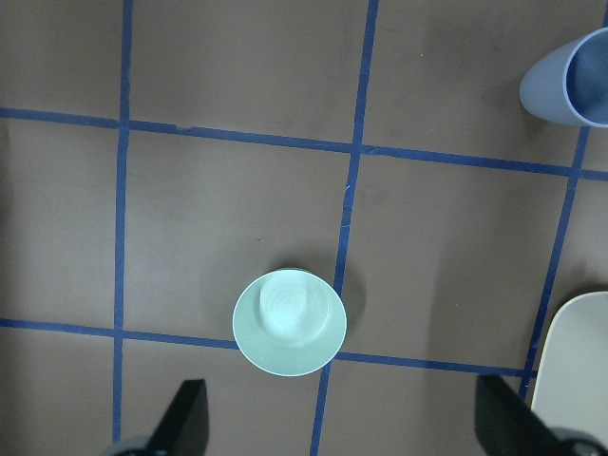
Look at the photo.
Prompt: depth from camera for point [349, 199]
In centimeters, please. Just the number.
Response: 47.8

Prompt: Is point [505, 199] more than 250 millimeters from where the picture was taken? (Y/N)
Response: Y

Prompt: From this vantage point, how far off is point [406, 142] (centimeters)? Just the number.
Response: 46.5

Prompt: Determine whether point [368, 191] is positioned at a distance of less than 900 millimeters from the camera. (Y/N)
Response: Y

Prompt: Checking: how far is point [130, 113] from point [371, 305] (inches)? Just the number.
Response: 13.1

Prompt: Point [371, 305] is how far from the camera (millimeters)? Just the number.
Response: 502

